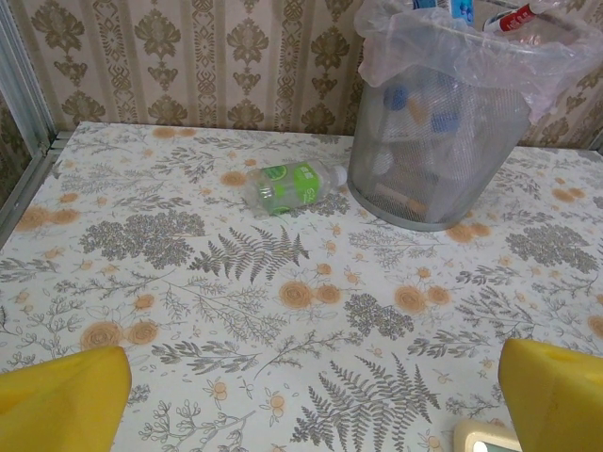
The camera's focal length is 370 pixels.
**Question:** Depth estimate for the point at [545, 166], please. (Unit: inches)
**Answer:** 30.1 in

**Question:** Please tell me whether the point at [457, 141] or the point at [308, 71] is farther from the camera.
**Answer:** the point at [308, 71]

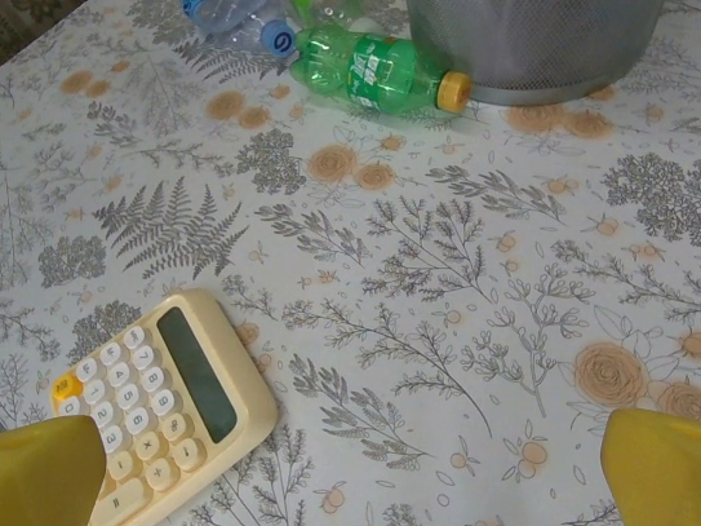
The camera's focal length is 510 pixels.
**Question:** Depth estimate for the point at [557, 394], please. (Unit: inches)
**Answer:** 11.8 in

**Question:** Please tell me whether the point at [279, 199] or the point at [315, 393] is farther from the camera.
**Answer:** the point at [279, 199]

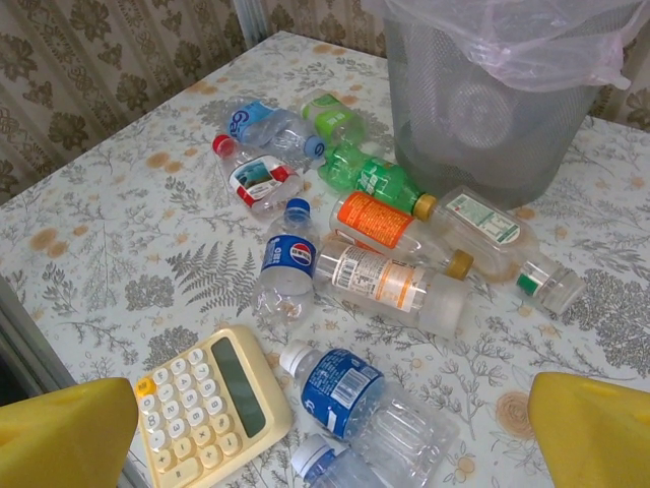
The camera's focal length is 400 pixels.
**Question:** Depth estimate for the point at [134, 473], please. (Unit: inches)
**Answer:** 14.3 in

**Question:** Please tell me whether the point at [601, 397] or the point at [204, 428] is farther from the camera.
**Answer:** the point at [204, 428]

